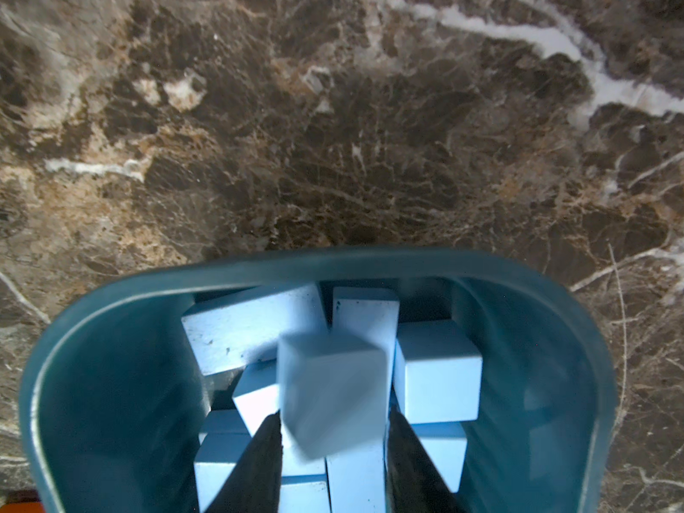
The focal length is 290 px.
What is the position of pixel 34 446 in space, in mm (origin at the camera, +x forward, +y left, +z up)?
(74, 85, -49)

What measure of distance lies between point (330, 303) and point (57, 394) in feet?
0.307

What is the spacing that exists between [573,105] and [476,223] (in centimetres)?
5.7

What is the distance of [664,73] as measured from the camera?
12.3cm

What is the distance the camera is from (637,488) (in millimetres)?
177

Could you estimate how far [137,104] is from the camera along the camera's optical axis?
0.116 meters

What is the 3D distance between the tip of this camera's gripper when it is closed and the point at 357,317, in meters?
0.042

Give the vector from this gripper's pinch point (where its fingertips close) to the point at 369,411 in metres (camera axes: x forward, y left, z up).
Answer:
(0.015, -0.014, -0.002)

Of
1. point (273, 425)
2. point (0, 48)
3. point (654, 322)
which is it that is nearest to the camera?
point (273, 425)

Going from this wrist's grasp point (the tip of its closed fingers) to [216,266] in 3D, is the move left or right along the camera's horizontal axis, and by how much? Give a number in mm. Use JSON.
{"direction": "left", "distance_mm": 26}

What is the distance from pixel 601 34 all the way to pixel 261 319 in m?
0.172

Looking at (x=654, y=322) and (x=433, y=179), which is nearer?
(x=433, y=179)

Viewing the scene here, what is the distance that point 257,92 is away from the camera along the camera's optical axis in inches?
4.61

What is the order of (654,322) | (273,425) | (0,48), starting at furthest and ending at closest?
(654,322), (0,48), (273,425)

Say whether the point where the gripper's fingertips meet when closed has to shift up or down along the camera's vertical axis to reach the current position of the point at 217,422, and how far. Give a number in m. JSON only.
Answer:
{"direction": "down", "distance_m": 0.024}

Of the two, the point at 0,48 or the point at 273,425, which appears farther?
the point at 0,48

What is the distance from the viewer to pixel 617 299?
14.6cm

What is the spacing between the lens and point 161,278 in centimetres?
6.6

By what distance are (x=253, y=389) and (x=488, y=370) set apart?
0.099 metres

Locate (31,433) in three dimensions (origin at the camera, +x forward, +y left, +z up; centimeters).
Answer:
(7.3, 8.5, -4.5)

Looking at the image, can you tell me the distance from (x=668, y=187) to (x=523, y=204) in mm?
63

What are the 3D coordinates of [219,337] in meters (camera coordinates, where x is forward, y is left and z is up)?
(0.122, 0.054, -0.033)

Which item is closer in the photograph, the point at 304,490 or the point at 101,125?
the point at 101,125

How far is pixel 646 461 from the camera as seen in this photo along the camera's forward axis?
0.563 feet

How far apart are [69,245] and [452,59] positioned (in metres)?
0.184

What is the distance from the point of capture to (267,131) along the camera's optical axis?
0.396 ft

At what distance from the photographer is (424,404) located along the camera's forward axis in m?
0.119
